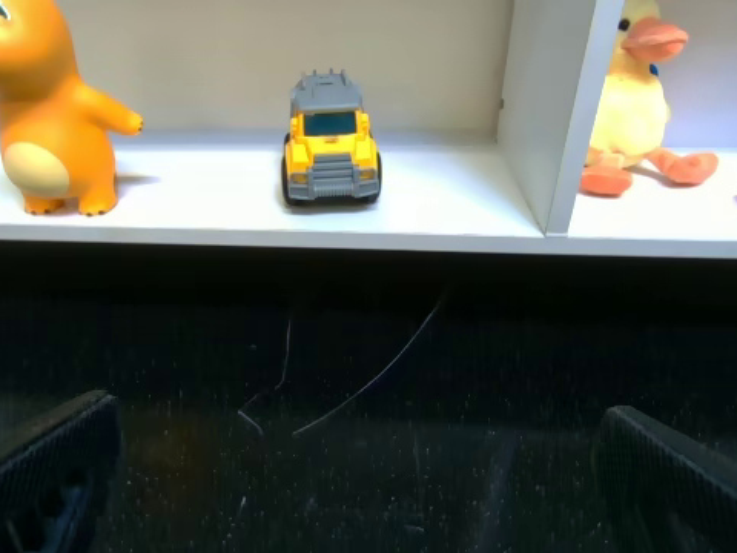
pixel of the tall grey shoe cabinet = not in frame
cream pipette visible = no
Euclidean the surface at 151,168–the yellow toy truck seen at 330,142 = 6.8 inches
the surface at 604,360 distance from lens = 13.3 inches
